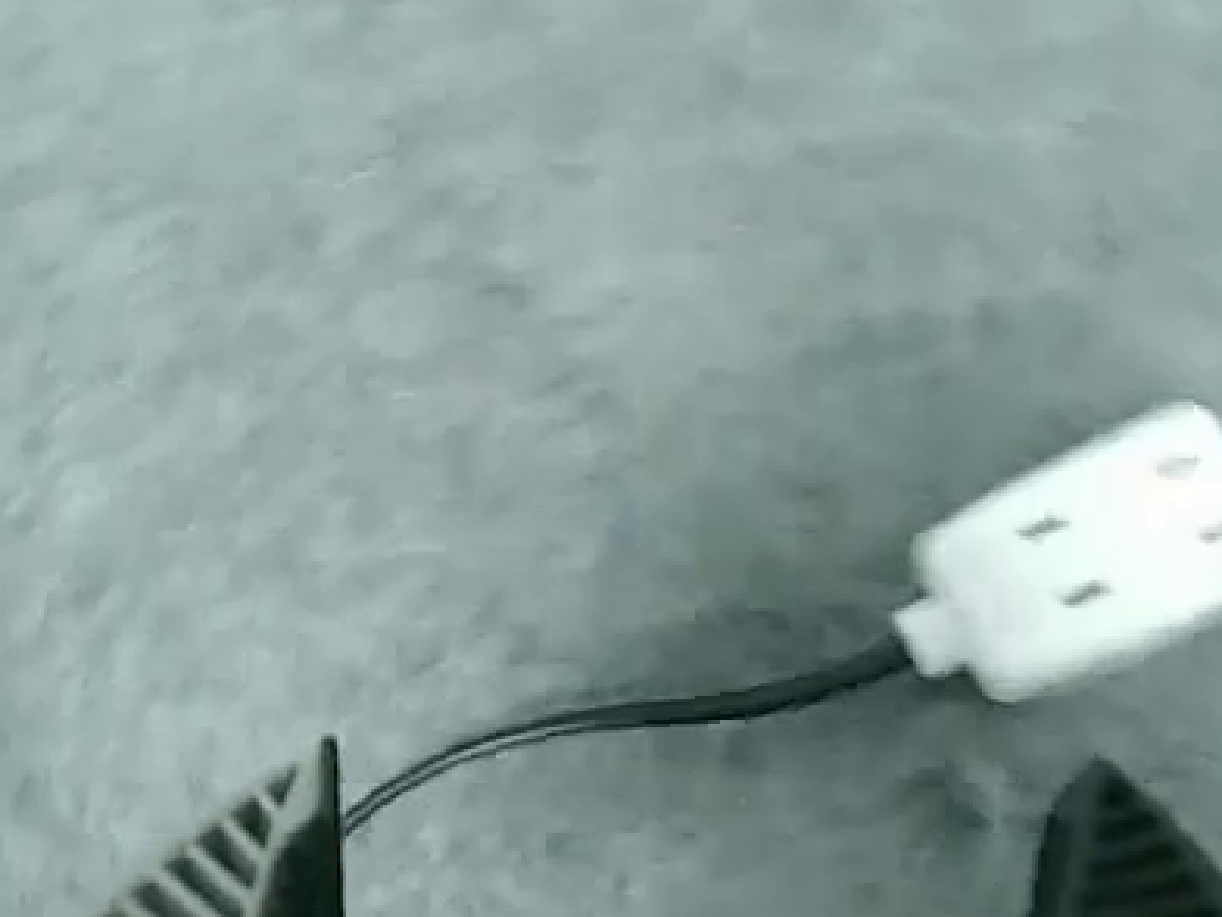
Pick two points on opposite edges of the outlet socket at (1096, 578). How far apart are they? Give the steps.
True span ~ 3.3 cm
Edges: (1038, 466), (1137, 657)
Span in pixels = sqrt((1137 - 1038)**2 + (657 - 466)**2) = 215 px
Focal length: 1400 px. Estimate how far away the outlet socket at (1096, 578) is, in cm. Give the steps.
Distance from the camera = focal length * true span / span in pixels = 1400 * 3.3 / 215 = 21.5 cm
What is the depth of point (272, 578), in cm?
26.9
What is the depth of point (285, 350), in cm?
28.5
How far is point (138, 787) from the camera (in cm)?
26.2
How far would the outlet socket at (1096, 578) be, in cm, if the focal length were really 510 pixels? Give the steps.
Distance from the camera = focal length * true span / span in pixels = 510 * 3.3 / 215 = 7.8 cm
